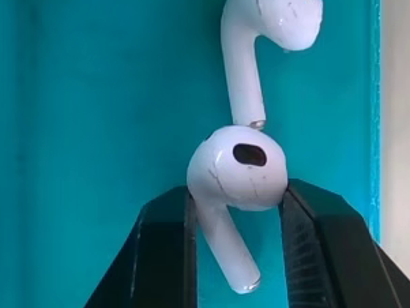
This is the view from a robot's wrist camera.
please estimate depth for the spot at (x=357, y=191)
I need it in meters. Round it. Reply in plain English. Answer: It's 0.13 m away.
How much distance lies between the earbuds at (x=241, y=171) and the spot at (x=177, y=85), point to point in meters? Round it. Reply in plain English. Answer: Around 0.04 m, point to point.
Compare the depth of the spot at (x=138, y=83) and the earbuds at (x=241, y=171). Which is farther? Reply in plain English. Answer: the spot at (x=138, y=83)
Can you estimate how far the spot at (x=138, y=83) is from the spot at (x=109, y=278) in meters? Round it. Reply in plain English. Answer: Roughly 0.06 m.
